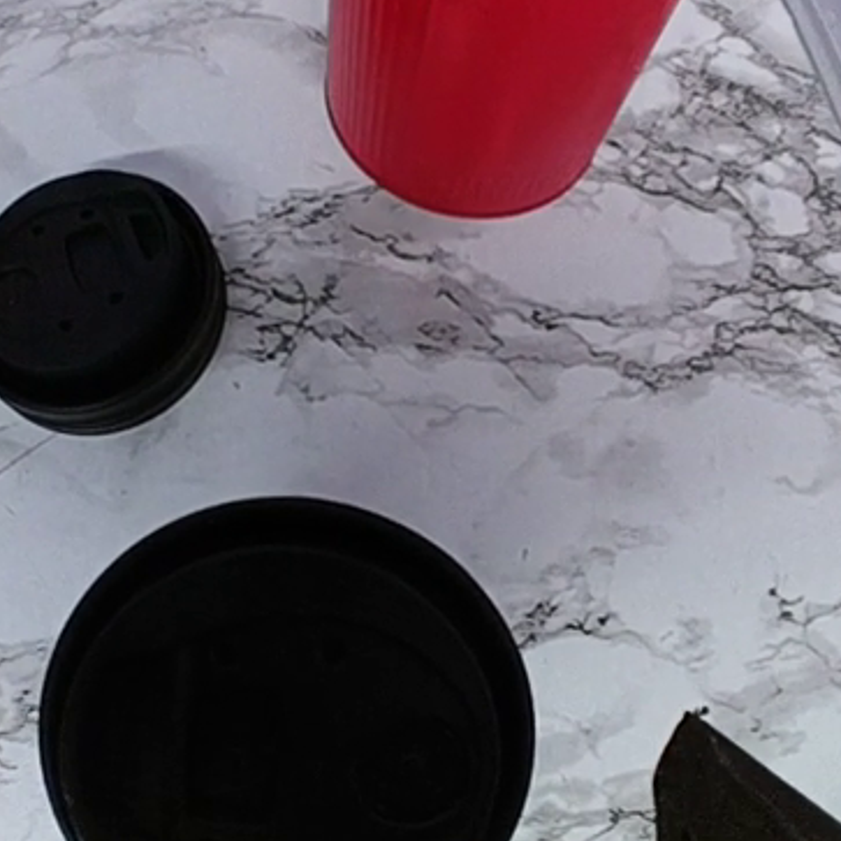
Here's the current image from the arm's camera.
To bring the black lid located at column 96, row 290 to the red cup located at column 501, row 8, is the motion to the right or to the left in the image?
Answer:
right
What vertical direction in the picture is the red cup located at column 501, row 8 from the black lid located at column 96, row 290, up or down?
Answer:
up
